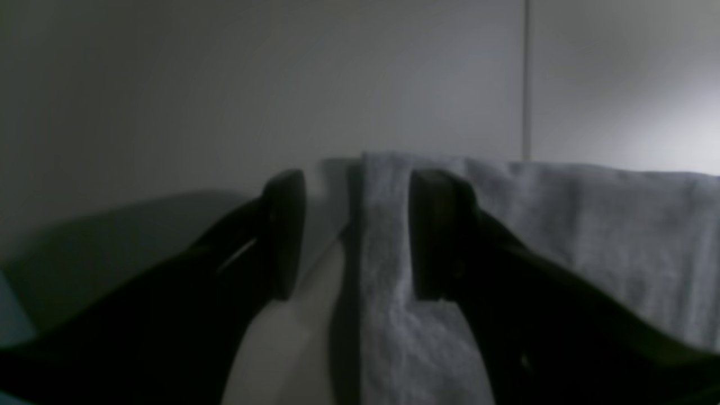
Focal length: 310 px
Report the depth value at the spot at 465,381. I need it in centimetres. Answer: 13.6 cm
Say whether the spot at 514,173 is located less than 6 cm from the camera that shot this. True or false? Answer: false
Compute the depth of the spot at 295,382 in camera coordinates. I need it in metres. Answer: 0.130 m
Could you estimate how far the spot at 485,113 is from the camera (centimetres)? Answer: 15.0 cm
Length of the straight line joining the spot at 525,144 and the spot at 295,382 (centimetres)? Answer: 15.3 cm
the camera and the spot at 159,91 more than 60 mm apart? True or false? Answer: true
